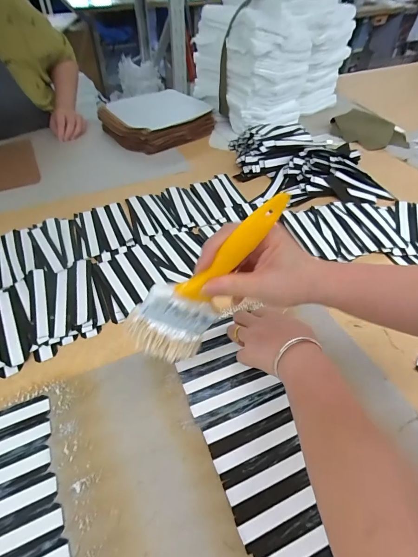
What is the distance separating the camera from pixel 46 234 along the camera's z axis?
609 millimetres

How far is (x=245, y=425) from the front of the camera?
38.6cm

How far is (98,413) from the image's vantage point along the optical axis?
0.388m

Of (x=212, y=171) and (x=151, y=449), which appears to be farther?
(x=212, y=171)

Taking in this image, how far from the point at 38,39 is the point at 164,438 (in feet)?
3.160

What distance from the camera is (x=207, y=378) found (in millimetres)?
425

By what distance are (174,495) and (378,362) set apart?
306 mm

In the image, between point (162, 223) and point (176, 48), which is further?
point (176, 48)

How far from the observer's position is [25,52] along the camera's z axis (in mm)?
771

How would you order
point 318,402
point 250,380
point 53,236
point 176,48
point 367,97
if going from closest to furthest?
point 318,402 → point 250,380 → point 53,236 → point 367,97 → point 176,48

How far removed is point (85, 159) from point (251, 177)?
1.338 feet

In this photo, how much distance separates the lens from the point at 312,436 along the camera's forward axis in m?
0.258

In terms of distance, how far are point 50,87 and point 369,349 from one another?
41.04 inches

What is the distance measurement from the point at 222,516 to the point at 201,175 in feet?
2.134

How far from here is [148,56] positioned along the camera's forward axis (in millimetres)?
2158

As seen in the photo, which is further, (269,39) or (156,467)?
(269,39)

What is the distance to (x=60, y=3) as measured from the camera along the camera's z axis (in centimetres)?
204.2

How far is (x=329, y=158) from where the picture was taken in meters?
0.719

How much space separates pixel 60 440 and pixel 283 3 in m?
0.940

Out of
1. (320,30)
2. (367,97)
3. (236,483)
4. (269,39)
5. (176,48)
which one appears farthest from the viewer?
(176,48)

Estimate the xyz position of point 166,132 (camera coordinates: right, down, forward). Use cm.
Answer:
(-10.9, -37.0, 81.0)

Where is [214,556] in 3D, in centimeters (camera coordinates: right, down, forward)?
(0.5, 26.7, 30.7)

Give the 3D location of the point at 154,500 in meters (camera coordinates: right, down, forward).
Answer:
(-0.057, 0.231, 0.333)
